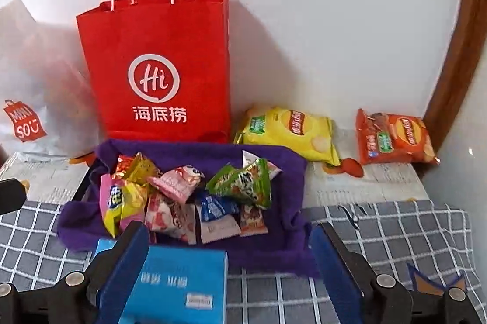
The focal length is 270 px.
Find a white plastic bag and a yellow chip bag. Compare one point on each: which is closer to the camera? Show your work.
White plastic bag: pixel (29, 67), depth ~ 33.2 cm
Yellow chip bag: pixel (296, 131), depth ~ 47.4 cm
Comparison: 33.2 < 47.4
Closer: white plastic bag
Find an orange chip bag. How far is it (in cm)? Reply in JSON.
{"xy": [389, 139], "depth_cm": 46.5}
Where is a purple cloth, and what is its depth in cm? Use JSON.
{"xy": [245, 255], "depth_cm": 30.0}
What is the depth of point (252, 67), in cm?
48.1
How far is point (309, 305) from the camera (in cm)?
27.9
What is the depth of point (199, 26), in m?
0.33
